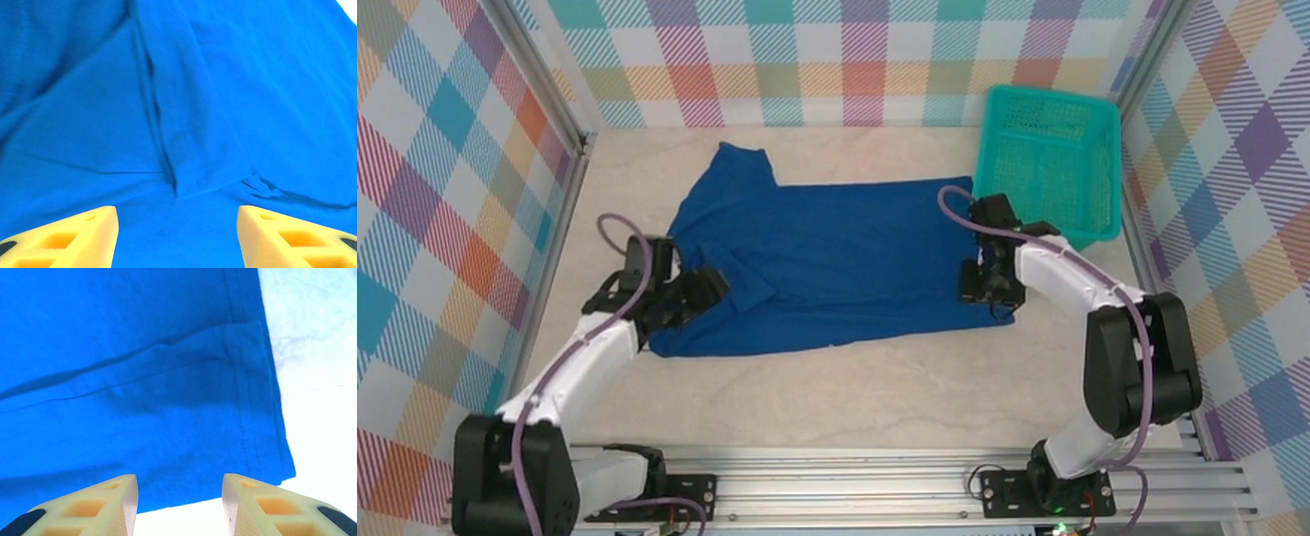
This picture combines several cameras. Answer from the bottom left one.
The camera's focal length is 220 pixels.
1. Still short of the t-shirt @ <139, 351> after the jaws advance 3 cm straight ahead? Format: JSON
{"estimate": true}
2. From the gripper's perspective, how far above or below its aim is the t-shirt @ <139, 351> (cm)? Format: JSON Use signs: + is up.
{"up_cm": 4.3}
3. Compared with the jaws, is the t-shirt @ <139, 351> on the left or the right? Format: JSON
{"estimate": "left"}
